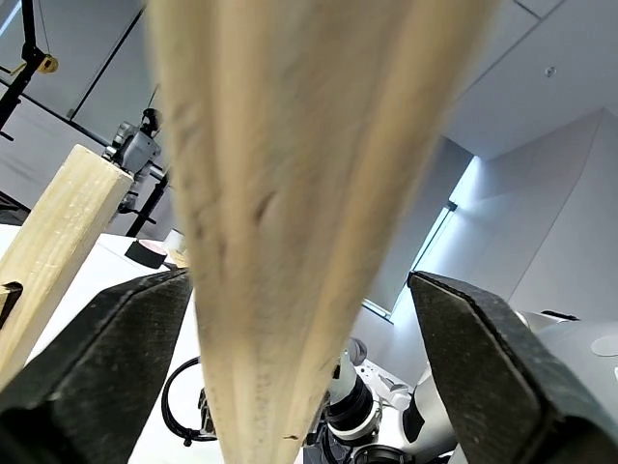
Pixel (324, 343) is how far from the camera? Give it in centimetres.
The camera is 8.9 centimetres from pixel (324, 343).
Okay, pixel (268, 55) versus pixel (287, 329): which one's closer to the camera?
Pixel (268, 55), it seems.
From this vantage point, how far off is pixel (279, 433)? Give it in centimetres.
Somewhere near 11.0 centimetres.
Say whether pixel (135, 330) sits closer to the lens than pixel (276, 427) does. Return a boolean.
True
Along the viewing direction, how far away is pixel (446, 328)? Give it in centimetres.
Estimated at 7.7 centimetres.
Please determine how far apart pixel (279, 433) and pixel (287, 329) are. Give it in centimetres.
About 5.7 centimetres, straight-line.
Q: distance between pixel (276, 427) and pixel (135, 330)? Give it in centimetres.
About 6.7 centimetres apart.
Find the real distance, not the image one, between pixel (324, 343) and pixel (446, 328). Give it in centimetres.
Best guess: 3.4 centimetres.
